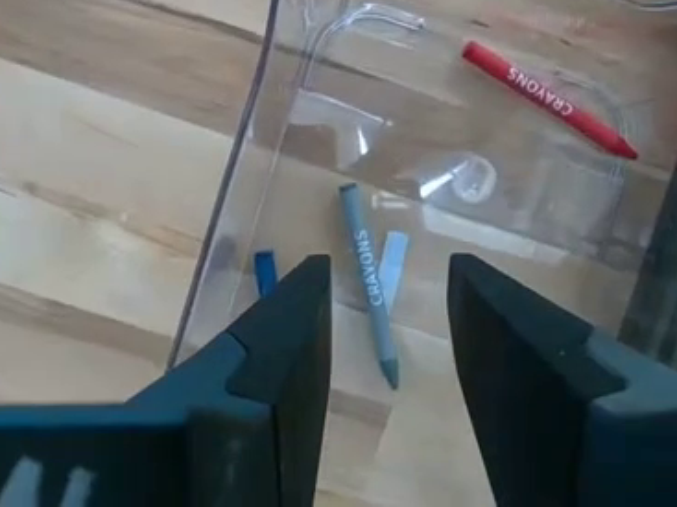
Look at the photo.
Operator: Panning a tight window horizontally from the grey-blue crayon at (349,192) toward the red crayon at (521,82): is that a pan to the right or left?
Robot: right
Operator: Which direction, right or left from the camera's perspective, does the grey-blue crayon at (349,192) travel if someone pushes it directly away from the red crayon at (521,82)?
Robot: left
